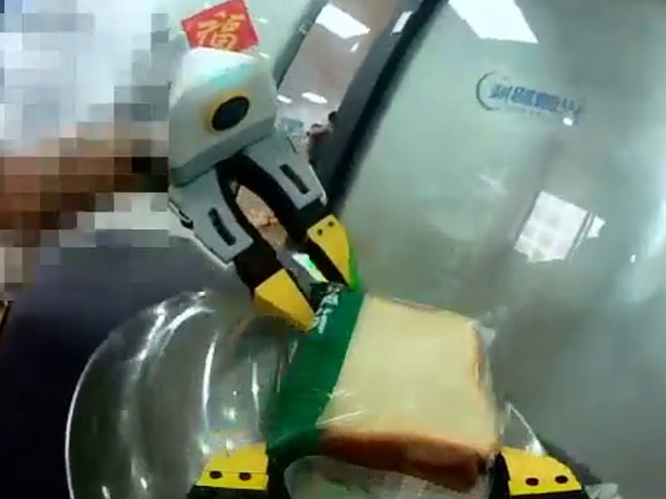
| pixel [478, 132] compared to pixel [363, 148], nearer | pixel [478, 132] |
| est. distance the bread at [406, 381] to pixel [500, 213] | 0.489 meters |
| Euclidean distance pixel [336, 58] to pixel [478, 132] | 0.873 meters |
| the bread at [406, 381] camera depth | 0.096 meters |
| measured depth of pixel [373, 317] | 0.138 meters |
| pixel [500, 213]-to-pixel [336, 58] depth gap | 0.654 meters |
